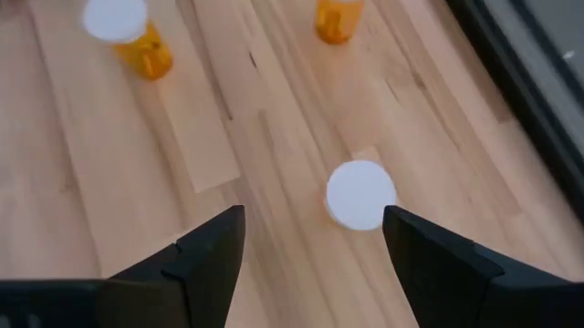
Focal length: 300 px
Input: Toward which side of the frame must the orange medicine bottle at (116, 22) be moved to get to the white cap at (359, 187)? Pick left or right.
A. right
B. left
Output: A
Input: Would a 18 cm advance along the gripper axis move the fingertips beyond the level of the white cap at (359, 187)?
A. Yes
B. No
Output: A
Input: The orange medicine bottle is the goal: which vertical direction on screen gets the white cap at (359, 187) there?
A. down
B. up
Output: B
